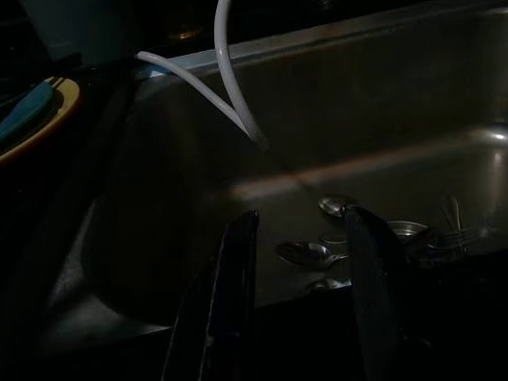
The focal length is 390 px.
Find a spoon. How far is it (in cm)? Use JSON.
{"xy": [308, 255], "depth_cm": 45.7}
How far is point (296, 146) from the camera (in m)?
0.534
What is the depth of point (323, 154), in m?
0.547
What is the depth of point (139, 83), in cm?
45.9
